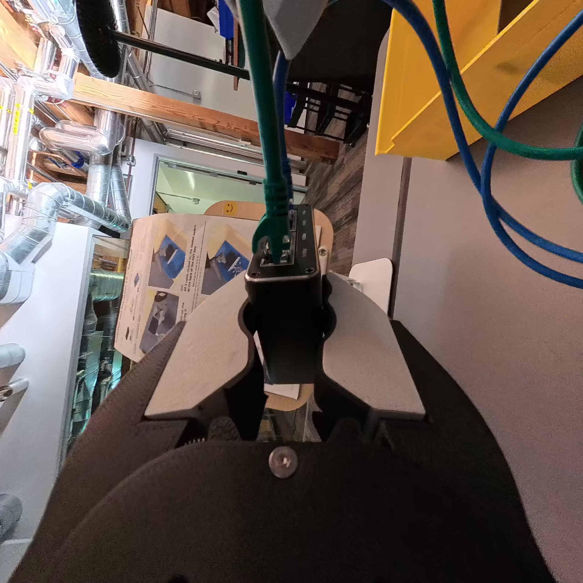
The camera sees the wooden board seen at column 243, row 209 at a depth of 0.43 m.
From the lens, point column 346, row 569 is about 0.04 m away.
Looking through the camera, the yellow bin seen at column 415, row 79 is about 0.34 m away.
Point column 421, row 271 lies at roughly 0.37 m from the camera.
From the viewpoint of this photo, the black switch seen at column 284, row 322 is 0.10 m away.
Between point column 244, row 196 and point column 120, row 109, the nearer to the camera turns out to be point column 120, row 109.
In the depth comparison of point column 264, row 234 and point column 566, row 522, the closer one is point column 264, row 234.
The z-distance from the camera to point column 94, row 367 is 3.20 m.
